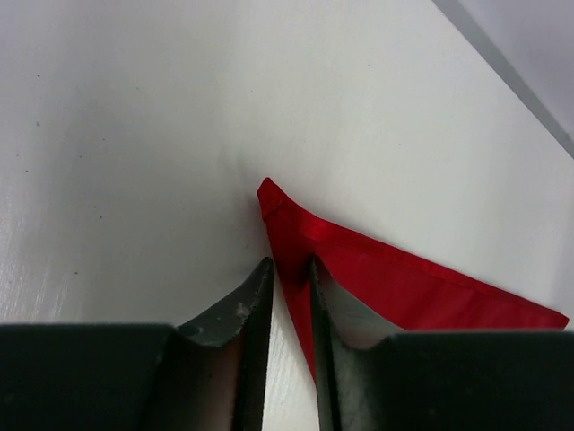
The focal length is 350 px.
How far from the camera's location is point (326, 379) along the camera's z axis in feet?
0.27

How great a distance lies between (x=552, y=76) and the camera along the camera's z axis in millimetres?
285

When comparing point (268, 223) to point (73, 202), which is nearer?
point (73, 202)

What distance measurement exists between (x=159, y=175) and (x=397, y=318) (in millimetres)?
162

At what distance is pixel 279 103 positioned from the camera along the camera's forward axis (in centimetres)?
14.6

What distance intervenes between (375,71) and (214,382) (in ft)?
0.55

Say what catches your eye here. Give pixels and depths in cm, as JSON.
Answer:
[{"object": "napkin", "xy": [404, 278], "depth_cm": 21.1}]

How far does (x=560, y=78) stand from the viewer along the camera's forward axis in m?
0.29

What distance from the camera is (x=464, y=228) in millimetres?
251

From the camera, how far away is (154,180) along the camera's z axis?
120 mm

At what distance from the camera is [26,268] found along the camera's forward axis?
0.10 meters

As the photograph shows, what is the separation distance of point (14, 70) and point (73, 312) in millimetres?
72

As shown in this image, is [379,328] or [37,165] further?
[37,165]

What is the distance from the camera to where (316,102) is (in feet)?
0.52

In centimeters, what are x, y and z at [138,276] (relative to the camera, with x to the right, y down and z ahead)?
(-5.3, 2.0, 12.1)

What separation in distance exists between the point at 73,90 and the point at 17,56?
0.01 metres

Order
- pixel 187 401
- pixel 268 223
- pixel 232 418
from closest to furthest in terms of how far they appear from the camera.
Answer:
pixel 187 401 < pixel 232 418 < pixel 268 223

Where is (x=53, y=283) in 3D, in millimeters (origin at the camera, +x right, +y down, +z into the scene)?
(-73, 20, 106)
